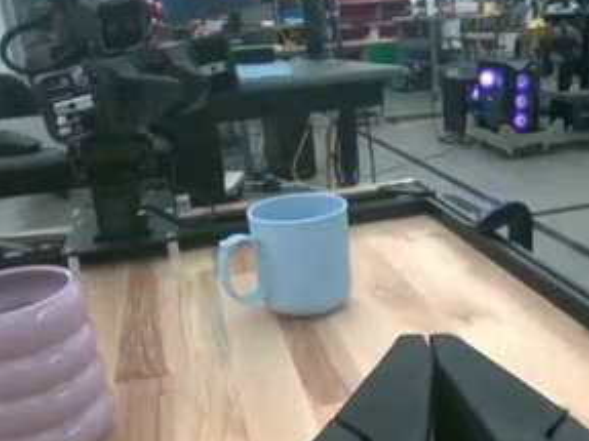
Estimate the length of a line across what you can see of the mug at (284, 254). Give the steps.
Physical size ~ 10.9 cm
Edges: (284, 197), (284, 314)
Size in the image = 314 - 197 = 117 px
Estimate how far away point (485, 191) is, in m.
4.336
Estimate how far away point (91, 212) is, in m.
0.853
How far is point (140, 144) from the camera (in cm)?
71.9
